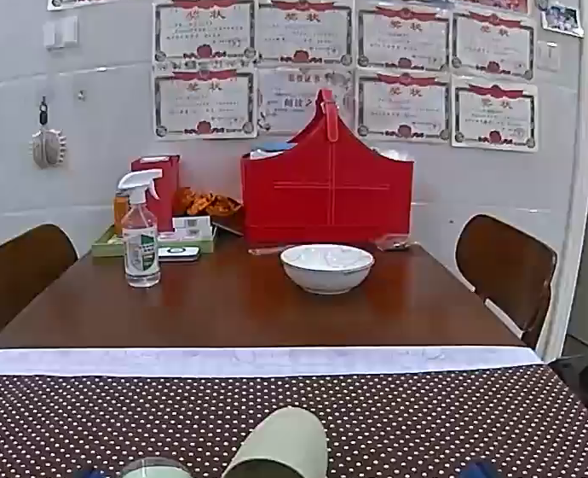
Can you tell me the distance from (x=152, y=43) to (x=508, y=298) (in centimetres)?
109.8

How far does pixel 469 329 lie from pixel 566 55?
3.616ft

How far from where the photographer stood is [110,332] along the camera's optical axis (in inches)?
29.30

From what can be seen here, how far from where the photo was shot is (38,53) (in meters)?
1.294

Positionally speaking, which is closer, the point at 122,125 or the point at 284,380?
the point at 284,380

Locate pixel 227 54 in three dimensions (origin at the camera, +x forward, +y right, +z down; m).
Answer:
(1.344, -0.174, -0.501)

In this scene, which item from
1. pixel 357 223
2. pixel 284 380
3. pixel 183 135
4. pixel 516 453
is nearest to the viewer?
pixel 516 453

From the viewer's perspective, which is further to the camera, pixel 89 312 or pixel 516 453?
pixel 89 312

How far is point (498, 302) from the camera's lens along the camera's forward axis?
45.54 inches

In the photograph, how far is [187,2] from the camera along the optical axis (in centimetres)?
130.2

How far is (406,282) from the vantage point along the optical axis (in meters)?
0.996

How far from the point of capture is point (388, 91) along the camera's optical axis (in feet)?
4.574

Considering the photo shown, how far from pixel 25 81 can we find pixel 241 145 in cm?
65.3

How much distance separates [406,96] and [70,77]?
0.924 meters

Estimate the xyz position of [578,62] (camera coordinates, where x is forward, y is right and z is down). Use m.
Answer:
(1.398, 0.870, -0.582)

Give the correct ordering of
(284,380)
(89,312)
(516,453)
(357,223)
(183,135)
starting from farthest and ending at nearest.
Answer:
(183,135) > (357,223) > (89,312) > (284,380) > (516,453)

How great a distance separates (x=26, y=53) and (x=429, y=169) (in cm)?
118.9

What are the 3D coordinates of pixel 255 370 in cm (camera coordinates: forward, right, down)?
(64.2, -4.9, 16.3)

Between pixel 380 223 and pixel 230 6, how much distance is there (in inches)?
27.62

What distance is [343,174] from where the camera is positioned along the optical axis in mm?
1234

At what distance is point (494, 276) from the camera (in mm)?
1164

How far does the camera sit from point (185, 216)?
1318 millimetres

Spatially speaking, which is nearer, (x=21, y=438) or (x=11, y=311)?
(x=21, y=438)
